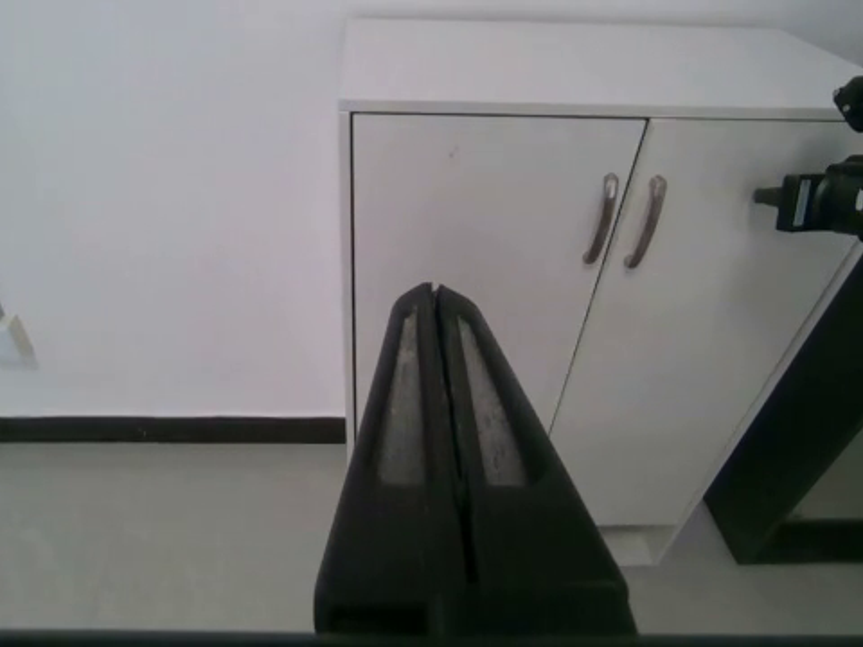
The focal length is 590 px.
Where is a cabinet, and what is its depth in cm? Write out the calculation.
Location: (497, 270)
Endpoints: (345, 287), (827, 299)
Size in pixels = sqrt((827 - 345)^2 + (299 - 287)^2) = 482 px
True size ≈ 44.7 cm
Distance from the camera = focal length * true size / size in pixels = 590 * 44.7 / 482 = 54.7 cm
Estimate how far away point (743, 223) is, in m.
0.492
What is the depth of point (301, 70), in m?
0.633
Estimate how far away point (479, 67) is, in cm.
47.8
